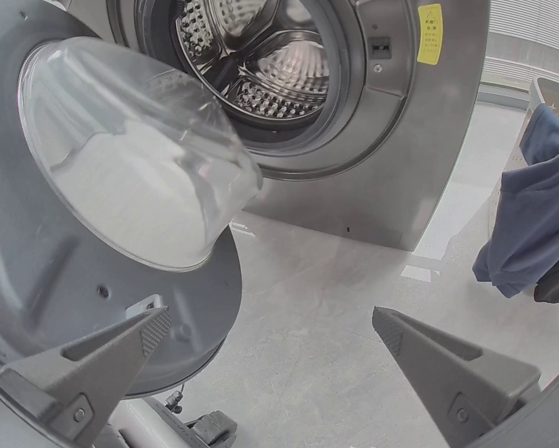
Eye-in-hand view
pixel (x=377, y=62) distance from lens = 16.9 centimetres
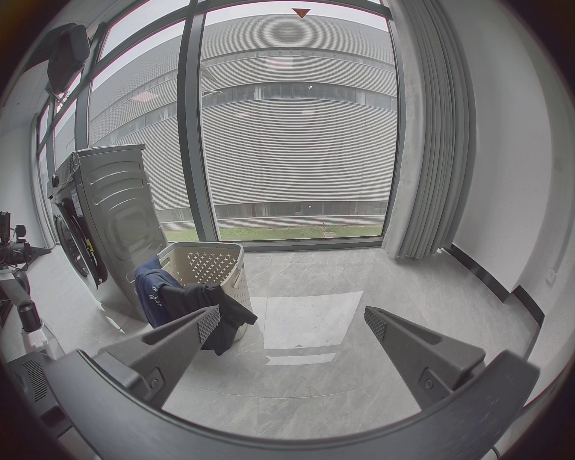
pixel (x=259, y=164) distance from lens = 101.1 centimetres
